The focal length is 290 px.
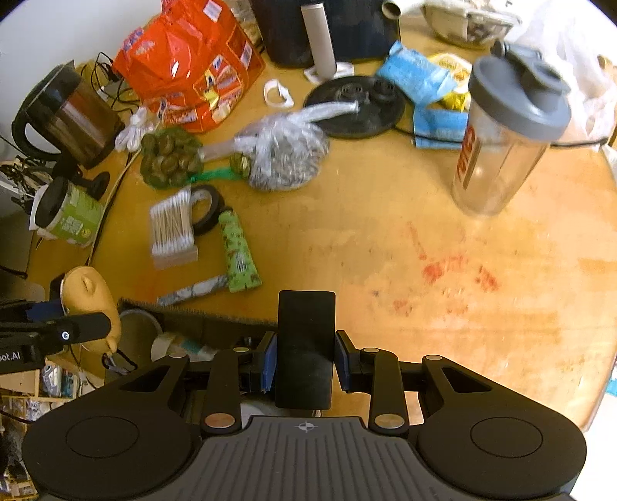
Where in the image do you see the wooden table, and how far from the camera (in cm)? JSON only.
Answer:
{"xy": [405, 251], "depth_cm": 30.2}

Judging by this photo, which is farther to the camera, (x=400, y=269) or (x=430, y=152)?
(x=430, y=152)

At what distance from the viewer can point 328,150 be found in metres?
0.36

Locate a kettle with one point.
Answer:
(66,116)

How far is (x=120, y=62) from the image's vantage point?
11.18 inches

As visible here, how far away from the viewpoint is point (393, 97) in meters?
0.35

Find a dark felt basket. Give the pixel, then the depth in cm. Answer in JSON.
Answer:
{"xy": [185, 328], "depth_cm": 32.4}

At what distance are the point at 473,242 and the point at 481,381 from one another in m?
0.27

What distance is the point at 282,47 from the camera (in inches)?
16.10

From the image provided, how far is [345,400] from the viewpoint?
0.27m

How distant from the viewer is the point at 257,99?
0.45m

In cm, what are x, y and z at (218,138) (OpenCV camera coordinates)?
(-14.5, -21.6, 43.1)

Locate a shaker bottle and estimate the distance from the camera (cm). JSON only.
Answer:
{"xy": [505, 139], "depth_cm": 16.8}

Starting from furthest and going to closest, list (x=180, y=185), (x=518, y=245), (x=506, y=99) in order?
(x=180, y=185)
(x=518, y=245)
(x=506, y=99)

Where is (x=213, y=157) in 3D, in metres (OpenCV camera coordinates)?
(-0.131, -0.159, 0.374)

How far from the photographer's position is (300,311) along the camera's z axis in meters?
0.14

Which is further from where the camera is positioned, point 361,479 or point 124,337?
point 124,337

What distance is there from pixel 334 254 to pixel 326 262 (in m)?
0.01

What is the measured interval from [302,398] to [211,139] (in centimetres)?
44.3

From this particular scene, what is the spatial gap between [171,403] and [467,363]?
28.0cm

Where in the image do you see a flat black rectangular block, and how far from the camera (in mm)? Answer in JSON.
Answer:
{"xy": [305, 347], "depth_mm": 137}

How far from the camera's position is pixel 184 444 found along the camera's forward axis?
0.152 feet
